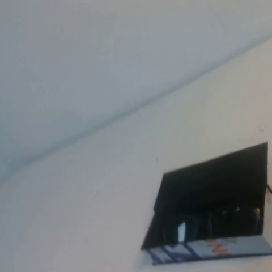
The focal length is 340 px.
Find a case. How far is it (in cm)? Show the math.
Pixel: (214, 181)
Edge pixels: (204, 162), (212, 258)
Size in pixels = sqrt((212 - 204)^2 + (258 - 162)^2) = 96 px
Real size: about 12.5 cm
Depth = focal length * real size / size in pixels = 340 * 12.5 / 96 = 44.3 cm
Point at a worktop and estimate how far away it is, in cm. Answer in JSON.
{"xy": [98, 187], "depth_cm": 69.9}
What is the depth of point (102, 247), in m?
0.543
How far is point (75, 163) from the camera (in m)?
0.878
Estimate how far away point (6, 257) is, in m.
0.716
